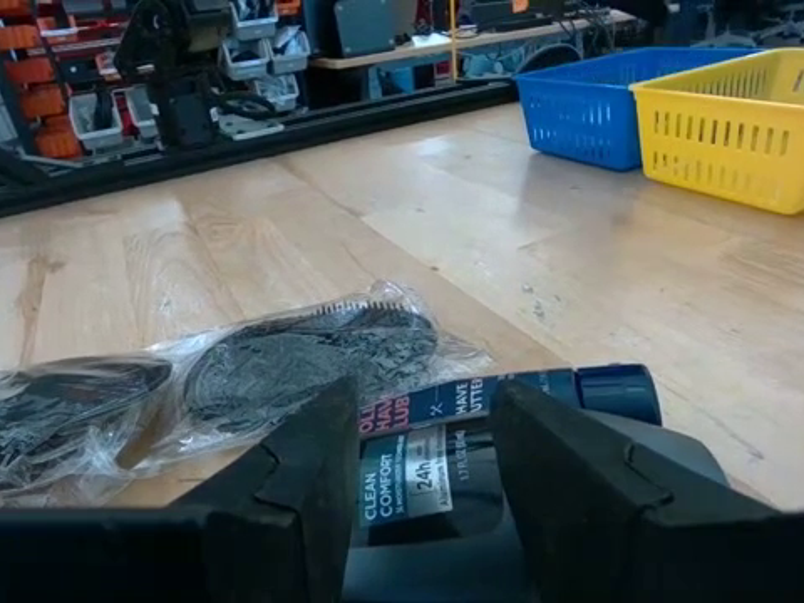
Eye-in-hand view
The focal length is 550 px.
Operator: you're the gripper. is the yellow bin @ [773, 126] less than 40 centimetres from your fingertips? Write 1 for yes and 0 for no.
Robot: 1
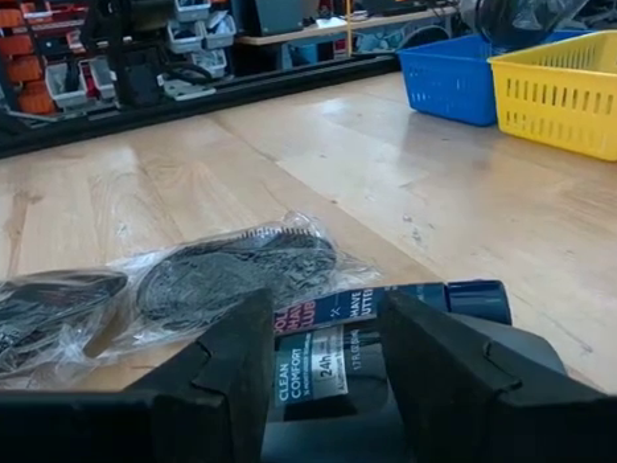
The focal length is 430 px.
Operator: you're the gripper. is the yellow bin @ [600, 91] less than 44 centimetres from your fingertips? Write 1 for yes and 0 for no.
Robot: 1
